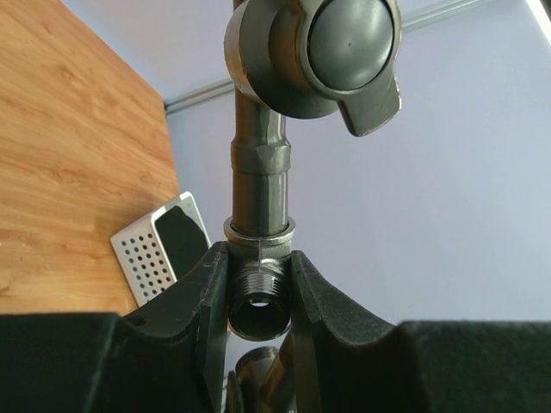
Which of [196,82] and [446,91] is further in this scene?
[196,82]

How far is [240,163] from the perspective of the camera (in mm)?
124

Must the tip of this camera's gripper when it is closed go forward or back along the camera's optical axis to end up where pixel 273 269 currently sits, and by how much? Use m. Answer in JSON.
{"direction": "back", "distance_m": 0.019}

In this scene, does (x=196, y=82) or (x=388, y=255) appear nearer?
(x=388, y=255)

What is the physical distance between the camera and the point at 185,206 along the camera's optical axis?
724mm

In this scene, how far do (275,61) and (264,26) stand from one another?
1.0 centimetres

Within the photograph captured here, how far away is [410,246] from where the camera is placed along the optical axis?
2.786 feet

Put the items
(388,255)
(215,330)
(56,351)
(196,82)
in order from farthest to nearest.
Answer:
(196,82) > (388,255) > (215,330) > (56,351)

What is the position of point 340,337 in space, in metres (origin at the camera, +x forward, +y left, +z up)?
(0.061, -0.011, -0.021)

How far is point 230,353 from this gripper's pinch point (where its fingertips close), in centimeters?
81.4

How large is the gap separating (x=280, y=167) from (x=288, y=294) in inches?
1.75

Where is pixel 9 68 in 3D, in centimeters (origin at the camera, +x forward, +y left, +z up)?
(46.4, 34.4, 17.8)

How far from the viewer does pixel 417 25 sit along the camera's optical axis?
94.0cm

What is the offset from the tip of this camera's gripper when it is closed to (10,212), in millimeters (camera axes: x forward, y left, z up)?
(256, 293, 13)

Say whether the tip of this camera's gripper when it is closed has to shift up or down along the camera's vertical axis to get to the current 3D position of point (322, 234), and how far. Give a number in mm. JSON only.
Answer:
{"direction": "down", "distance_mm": 47}

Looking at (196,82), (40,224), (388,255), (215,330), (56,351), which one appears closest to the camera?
(56,351)

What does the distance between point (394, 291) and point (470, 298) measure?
155mm

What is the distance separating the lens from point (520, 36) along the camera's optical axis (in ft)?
2.914

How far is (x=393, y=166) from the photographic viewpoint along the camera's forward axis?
0.891 metres

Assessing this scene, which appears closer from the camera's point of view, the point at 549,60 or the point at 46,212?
the point at 46,212

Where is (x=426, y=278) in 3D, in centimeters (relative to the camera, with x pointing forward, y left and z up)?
(82.9, -33.4, -15.9)

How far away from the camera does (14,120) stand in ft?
1.468

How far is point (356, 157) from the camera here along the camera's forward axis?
0.913 meters

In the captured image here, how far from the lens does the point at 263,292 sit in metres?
0.124

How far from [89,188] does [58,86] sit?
0.164 metres

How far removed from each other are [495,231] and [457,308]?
0.188 metres
